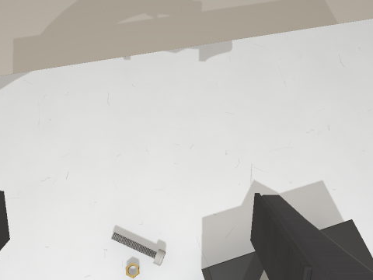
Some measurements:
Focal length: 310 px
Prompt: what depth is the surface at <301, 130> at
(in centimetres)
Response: That's 39.4 centimetres.

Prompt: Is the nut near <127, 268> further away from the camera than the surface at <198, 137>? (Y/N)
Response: N.

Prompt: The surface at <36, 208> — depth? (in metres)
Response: The depth is 0.336 metres.

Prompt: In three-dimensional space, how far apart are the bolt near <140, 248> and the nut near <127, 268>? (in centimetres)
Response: My estimate is 2.3 centimetres.

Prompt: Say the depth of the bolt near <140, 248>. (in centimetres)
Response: Depth: 31.6 centimetres.

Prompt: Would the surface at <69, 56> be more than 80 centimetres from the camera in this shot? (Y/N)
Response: Y.

